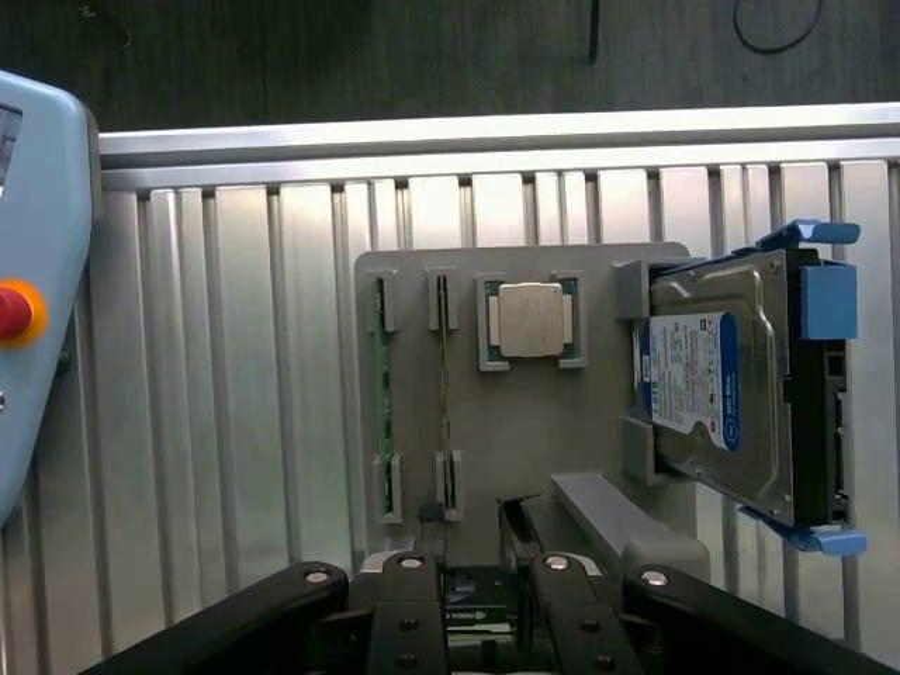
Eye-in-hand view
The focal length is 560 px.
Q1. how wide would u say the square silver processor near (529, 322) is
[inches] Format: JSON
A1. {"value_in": 2}

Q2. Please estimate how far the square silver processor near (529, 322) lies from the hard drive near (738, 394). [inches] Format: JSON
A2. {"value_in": 5}

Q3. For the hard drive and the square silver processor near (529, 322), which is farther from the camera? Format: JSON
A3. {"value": "square silver processor"}

